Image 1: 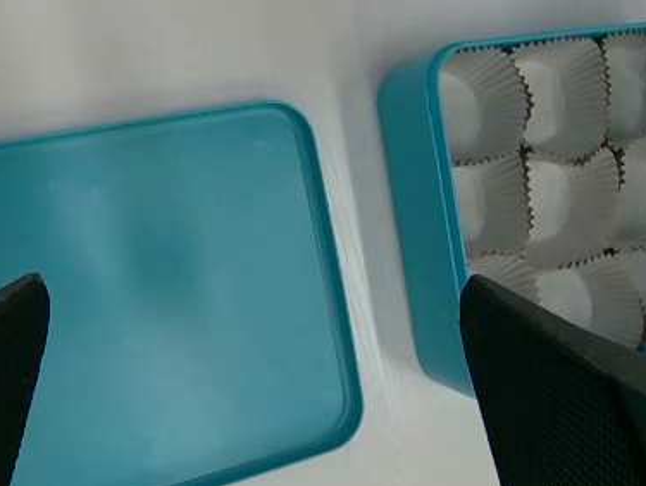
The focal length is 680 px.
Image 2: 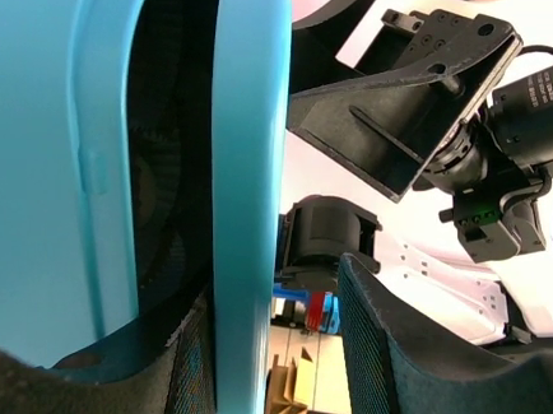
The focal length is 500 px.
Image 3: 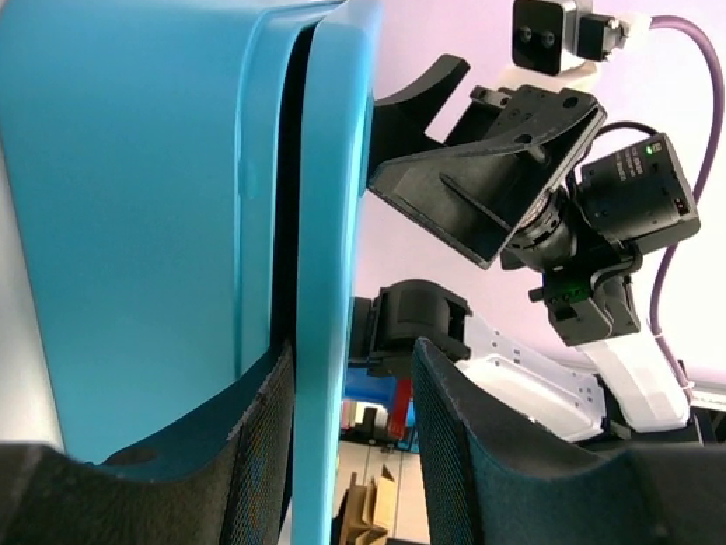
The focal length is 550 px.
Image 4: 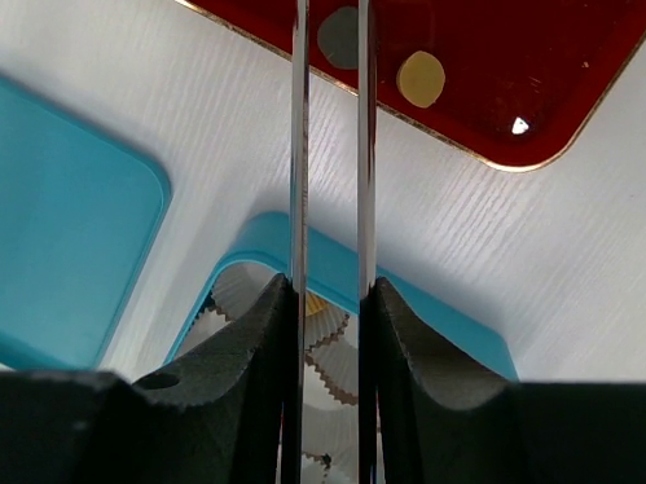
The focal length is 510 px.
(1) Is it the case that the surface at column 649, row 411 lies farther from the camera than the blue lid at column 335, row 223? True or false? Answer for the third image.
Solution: true
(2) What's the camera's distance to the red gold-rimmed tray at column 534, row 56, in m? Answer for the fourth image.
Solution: Looks like 0.24 metres.
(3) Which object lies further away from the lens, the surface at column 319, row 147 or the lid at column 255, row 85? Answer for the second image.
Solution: The surface at column 319, row 147 is deeper.
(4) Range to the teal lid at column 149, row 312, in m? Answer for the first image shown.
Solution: 0.33 metres from the camera.
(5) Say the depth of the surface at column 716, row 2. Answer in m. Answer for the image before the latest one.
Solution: Looks like 0.61 metres.
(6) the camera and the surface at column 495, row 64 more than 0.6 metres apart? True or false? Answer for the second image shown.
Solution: false
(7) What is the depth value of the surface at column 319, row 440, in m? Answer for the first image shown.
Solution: I'd estimate 0.37 metres.
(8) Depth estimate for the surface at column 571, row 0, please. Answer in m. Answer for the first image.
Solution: That's 0.42 metres.
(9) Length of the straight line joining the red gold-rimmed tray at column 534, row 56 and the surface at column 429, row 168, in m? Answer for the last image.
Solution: Best guess: 0.08 metres.
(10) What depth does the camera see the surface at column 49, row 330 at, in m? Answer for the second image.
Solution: The depth is 0.10 metres.
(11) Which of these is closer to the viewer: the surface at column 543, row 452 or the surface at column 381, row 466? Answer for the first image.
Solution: Looks like the surface at column 543, row 452.
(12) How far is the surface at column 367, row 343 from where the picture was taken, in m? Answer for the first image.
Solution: Roughly 0.38 metres.
